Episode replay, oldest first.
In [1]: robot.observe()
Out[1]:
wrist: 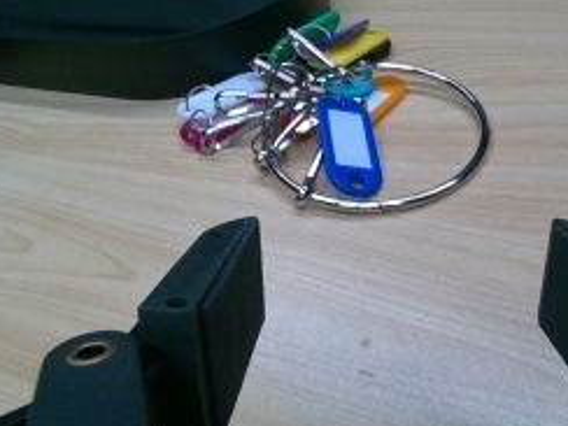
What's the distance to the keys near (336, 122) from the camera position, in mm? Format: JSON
{"result_mm": 193}
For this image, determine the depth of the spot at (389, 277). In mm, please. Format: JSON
{"result_mm": 152}
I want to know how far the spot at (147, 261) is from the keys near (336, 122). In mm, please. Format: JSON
{"result_mm": 84}
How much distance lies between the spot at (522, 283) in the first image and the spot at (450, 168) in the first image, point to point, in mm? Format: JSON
{"result_mm": 56}
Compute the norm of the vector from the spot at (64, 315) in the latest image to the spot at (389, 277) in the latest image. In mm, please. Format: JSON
{"result_mm": 105}
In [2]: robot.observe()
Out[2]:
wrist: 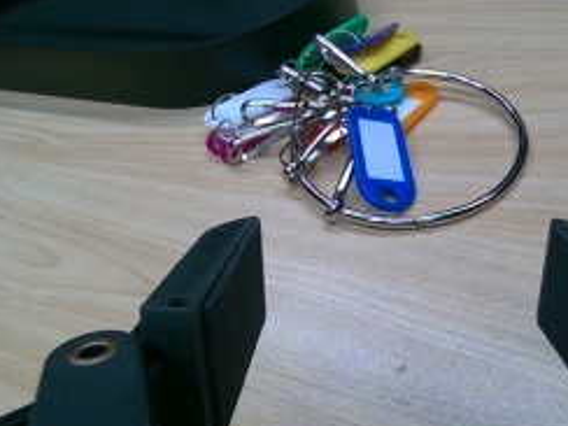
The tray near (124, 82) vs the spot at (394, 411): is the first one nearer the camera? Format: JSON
{"result": false}
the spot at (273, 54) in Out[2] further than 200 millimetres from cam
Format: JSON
{"result": true}
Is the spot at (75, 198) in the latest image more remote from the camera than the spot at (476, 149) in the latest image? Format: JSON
{"result": true}
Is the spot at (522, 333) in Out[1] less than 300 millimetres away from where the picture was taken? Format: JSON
{"result": true}
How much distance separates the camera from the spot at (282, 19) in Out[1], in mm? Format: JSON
{"result_mm": 249}
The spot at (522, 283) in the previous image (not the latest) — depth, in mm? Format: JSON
{"result_mm": 140}
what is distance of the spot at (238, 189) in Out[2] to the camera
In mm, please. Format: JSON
{"result_mm": 201}
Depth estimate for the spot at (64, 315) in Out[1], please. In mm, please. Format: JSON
{"result_mm": 174}
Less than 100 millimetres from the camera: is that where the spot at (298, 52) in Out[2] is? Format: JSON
{"result": false}
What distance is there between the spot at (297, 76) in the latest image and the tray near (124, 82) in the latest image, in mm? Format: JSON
{"result_mm": 89}
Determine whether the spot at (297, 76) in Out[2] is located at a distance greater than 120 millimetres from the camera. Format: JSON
{"result": true}
